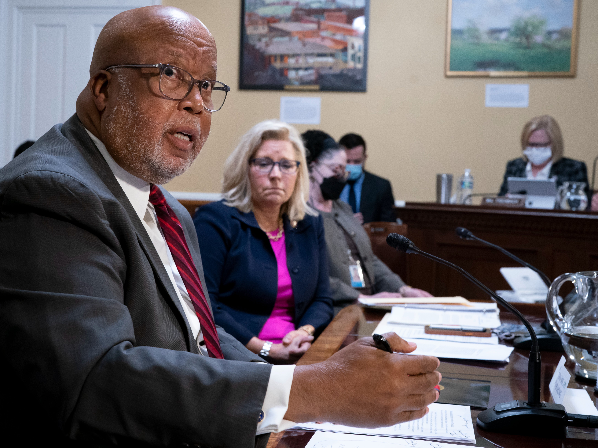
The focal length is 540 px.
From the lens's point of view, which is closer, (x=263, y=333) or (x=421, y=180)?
(x=263, y=333)

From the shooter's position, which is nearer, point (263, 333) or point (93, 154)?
point (93, 154)

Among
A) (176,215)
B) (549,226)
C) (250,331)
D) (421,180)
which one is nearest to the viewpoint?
(176,215)

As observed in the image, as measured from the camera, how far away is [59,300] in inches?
29.8

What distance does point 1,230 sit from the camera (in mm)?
814

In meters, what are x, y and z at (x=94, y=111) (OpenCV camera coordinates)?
(-0.42, -0.23, 1.11)

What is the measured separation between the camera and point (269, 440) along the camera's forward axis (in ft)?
3.08

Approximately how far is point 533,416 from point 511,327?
0.75m

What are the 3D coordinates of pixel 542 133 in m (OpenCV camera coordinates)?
(2.01, -0.75, 4.45)

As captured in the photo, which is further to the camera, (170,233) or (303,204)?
(303,204)

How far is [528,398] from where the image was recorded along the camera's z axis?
3.36ft

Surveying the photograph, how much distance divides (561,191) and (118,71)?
3446 millimetres

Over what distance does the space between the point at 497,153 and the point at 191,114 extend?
4459mm

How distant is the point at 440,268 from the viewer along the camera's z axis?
3484 mm

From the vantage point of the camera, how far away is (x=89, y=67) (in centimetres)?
444

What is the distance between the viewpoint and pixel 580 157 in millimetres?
4914

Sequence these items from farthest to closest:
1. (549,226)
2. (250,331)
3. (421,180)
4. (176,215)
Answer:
(421,180)
(549,226)
(250,331)
(176,215)

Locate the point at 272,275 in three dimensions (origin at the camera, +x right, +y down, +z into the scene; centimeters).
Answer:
(-10, 20, 208)

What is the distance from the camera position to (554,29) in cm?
484

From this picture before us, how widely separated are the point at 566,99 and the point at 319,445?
4.87 metres

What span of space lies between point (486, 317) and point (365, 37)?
3951 millimetres

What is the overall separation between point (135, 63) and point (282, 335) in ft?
4.27

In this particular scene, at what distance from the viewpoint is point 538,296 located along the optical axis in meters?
2.36
